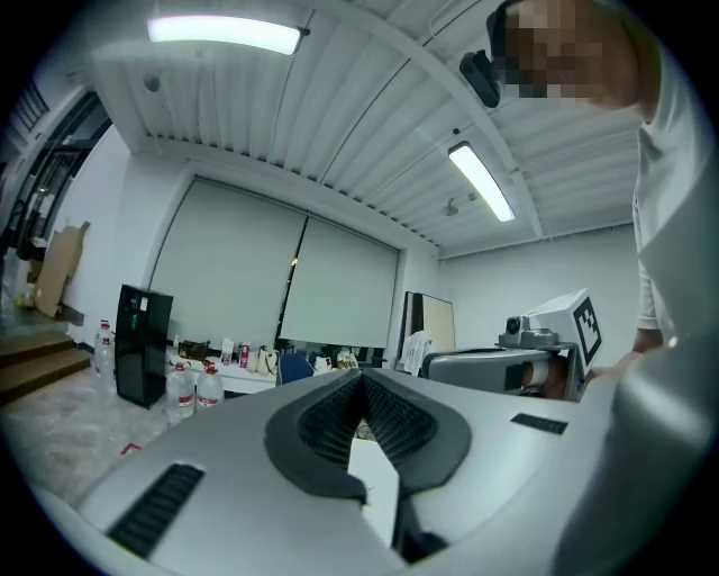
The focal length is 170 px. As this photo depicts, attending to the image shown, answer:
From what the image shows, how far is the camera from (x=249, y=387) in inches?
64.81

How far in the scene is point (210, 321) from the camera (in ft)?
5.51

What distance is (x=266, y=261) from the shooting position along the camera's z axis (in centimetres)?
210.6

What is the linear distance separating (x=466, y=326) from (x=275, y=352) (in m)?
3.20

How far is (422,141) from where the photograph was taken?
1.32 m

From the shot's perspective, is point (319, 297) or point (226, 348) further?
point (319, 297)

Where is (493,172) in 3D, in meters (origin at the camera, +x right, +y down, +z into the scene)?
(1.484, -1.278, 1.391)

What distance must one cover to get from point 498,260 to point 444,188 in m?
1.76

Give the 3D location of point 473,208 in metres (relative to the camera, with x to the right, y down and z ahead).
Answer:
(1.636, -1.138, 2.075)

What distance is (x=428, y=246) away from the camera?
3.34 meters

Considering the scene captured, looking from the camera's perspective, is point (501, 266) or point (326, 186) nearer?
point (326, 186)

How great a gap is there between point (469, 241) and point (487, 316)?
4.805 ft

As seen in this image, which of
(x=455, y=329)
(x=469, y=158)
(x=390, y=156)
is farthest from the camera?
(x=455, y=329)

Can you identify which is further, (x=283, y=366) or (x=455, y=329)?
(x=455, y=329)

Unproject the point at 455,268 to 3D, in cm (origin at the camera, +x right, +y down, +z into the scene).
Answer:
(198.9, -39.0, 328.7)

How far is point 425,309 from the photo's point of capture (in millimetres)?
2732

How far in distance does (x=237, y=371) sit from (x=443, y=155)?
10.953 ft

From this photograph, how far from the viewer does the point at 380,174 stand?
190.6cm

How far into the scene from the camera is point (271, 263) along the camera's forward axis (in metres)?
2.13

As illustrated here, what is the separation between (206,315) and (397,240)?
10.181 feet

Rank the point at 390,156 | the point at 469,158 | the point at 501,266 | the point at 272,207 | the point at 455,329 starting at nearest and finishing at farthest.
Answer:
the point at 469,158 → the point at 390,156 → the point at 272,207 → the point at 501,266 → the point at 455,329

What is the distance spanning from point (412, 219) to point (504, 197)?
157.7 cm

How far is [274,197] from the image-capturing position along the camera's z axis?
212.9 centimetres
